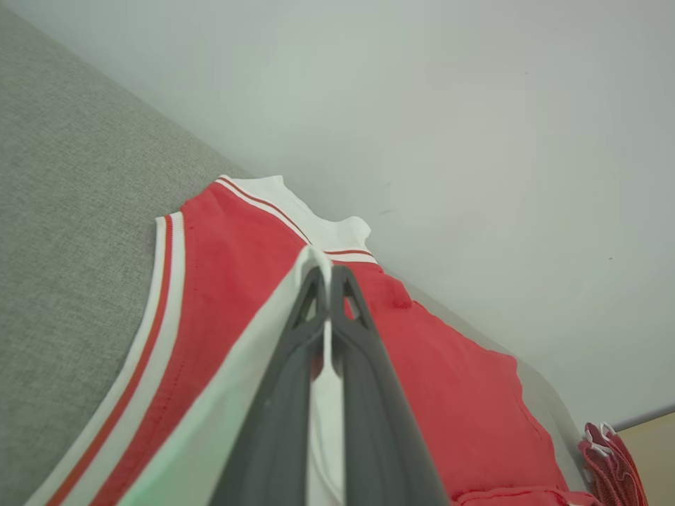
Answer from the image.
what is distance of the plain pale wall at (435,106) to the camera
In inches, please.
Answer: 17.0 inches
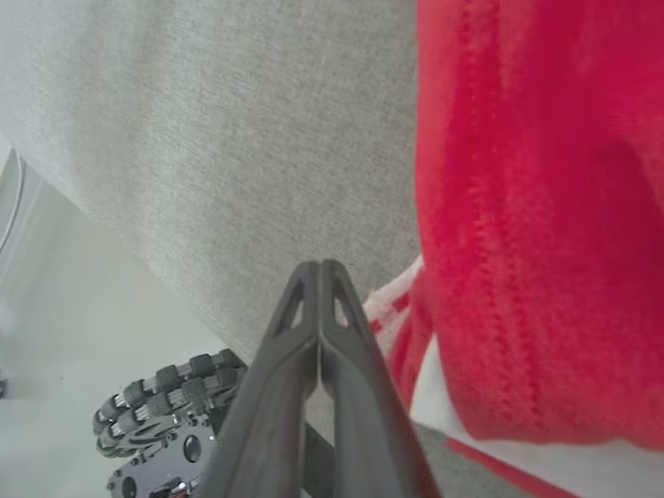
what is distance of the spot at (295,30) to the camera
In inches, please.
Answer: 5.6 inches
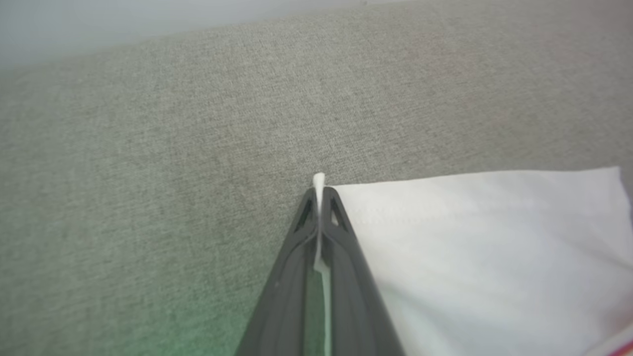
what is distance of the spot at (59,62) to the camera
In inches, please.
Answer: 4.5 inches
